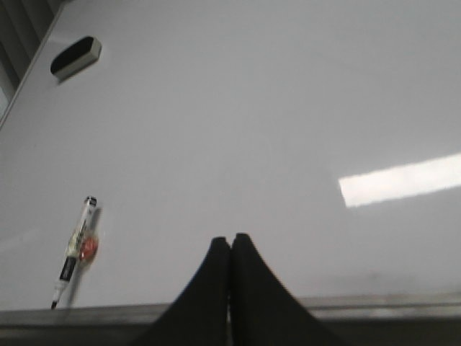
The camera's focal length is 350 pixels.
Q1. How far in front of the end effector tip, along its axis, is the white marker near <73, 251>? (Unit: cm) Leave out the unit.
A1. 25.9

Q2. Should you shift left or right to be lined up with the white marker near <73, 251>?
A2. left

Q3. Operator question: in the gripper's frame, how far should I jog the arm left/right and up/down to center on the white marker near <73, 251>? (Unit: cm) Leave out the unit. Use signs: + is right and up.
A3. (-18.5, -17.0)

